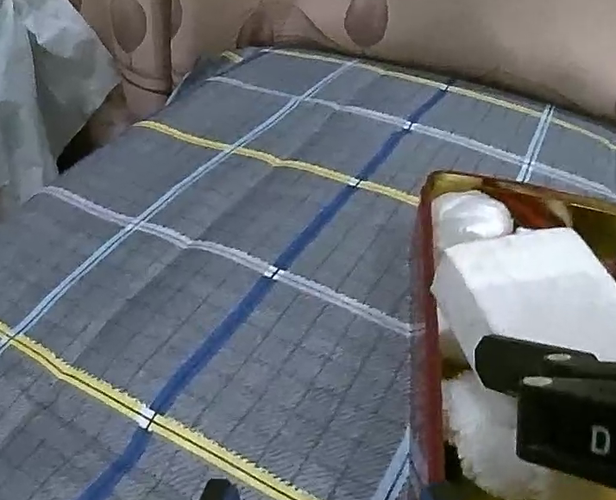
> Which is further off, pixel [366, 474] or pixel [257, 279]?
Pixel [257, 279].
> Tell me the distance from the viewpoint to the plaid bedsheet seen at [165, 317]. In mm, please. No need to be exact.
About 264 millimetres.
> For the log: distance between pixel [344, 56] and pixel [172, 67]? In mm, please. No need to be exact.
About 193 millimetres.
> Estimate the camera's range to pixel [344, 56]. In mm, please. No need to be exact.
About 566 millimetres.
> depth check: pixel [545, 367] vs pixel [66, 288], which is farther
Pixel [66, 288].
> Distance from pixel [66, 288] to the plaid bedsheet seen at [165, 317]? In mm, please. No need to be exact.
About 69 millimetres.
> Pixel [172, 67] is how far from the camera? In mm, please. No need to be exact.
About 576 millimetres.
